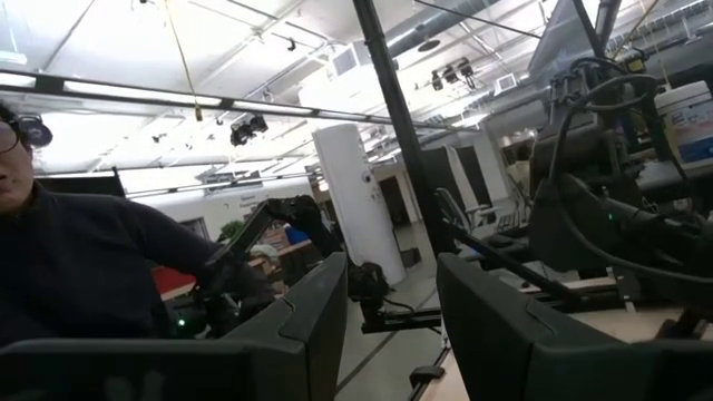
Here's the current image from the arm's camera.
<question>When you look at this photo, can you tell me which of the two, the surface at (449,379) or the surface at (189,208), is positioned farther away from the camera that took it?</question>
<answer>The surface at (189,208), I'd say.</answer>
<question>When you look at this photo, can you tell me which of the two, the surface at (453,117) or the surface at (596,241), is positioned farther away from the camera that took it?</question>
<answer>The surface at (453,117), I'd say.</answer>
<question>When you look at this photo, can you tell me which of the two, the surface at (380,380) or the surface at (193,185), is positioned farther away from the camera that took it?</question>
<answer>The surface at (193,185), I'd say.</answer>
<question>Give me the direct distance from the surface at (193,185) to the surface at (453,117).</question>
<answer>Best guess: 3.63m.</answer>
<question>Looking at this photo, what's the depth of the surface at (652,228)?</question>
<answer>It's about 0.30m away.</answer>
<question>What is the Euclidean distance between the surface at (189,208) and the surface at (449,379)?</question>
<answer>The distance is about 4.85m.</answer>
<question>What distance separates the surface at (652,228) from the surface at (596,241)?</question>
<answer>Somewhere around 0.06m.</answer>
